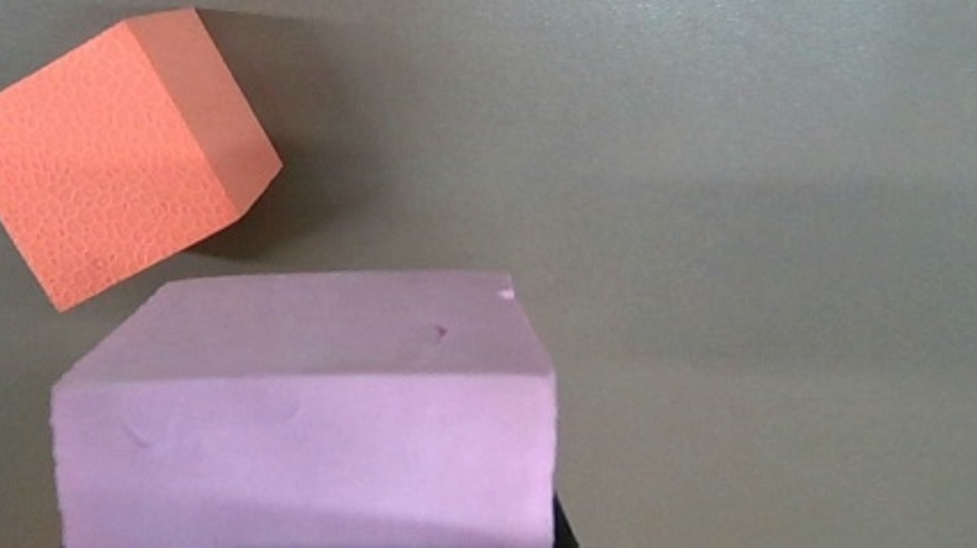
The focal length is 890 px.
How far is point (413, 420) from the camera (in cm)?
11.5
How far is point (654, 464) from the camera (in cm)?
31.5
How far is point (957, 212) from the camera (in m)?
0.289
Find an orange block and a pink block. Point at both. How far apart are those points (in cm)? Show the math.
Orange block: pixel (108, 157), depth ~ 23.4 cm
Pink block: pixel (306, 464), depth ~ 11.6 cm
Difference across the image ~ 7.6 cm
Depth difference = 23.4 - 11.6 = 11.8 cm
Straight-line distance = sqrt(difference across the image**2 + depth difference**2) = sqrt(7.6**2 + 11.8**2) = 14.0 cm
